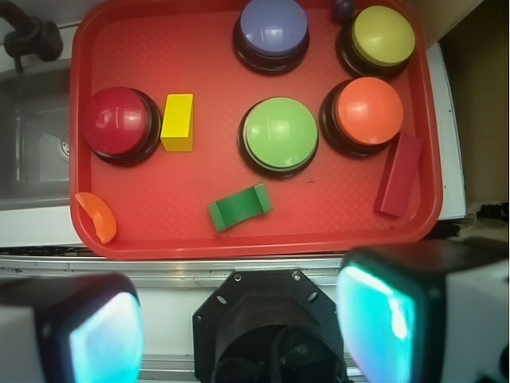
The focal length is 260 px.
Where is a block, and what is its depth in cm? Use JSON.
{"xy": [238, 207], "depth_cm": 27.9}
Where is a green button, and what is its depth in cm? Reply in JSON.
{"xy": [280, 133], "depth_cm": 26.3}
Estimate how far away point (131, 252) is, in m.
0.27
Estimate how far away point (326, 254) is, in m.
0.28
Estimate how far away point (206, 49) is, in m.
0.30
